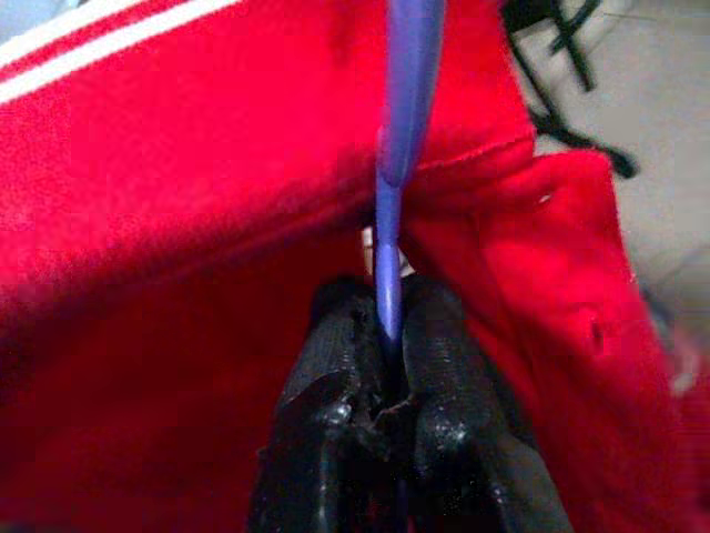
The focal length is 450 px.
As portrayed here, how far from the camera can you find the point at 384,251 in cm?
8.0

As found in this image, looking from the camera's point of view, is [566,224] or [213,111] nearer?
[213,111]

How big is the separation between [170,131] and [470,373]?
0.067 metres

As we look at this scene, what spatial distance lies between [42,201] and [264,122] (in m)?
0.042

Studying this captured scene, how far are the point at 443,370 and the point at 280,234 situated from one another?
3.9 cm

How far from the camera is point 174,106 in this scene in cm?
8.2

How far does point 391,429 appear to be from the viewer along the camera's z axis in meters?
0.061

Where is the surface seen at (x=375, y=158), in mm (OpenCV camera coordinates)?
(3, -18, 81)

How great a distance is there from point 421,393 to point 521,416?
0.015m

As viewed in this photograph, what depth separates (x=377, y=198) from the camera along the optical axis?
7.9 centimetres

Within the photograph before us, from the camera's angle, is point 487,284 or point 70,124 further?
point 487,284

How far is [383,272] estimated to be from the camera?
0.080 metres

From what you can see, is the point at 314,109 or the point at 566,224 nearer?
the point at 314,109

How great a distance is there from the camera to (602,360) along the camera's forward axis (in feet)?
0.359

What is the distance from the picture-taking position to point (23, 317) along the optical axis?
0.081 metres

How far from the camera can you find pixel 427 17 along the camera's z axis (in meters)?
0.053

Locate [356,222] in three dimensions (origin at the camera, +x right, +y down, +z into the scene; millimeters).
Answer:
(0, -8, 94)

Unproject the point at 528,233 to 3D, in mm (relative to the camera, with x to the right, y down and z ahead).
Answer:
(42, -6, 110)

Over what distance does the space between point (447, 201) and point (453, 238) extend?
0.043ft

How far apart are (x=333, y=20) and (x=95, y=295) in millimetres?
68

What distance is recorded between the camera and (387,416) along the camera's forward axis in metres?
0.061
